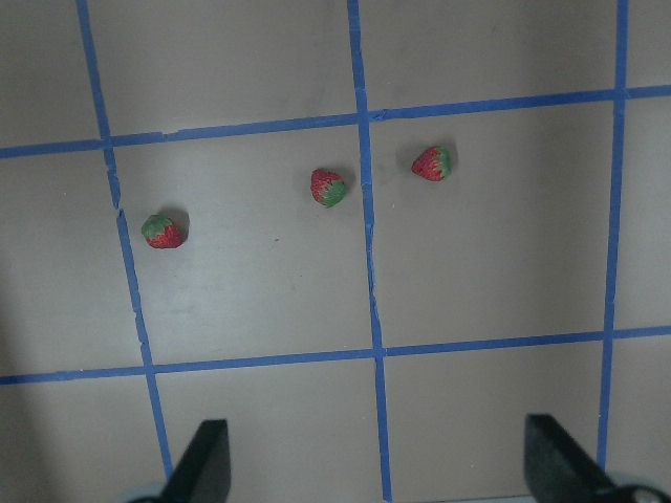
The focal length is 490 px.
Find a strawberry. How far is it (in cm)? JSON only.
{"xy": [432, 165], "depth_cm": 43.6}
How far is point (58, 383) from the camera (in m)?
0.525
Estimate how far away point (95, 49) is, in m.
0.444
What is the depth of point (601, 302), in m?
0.493
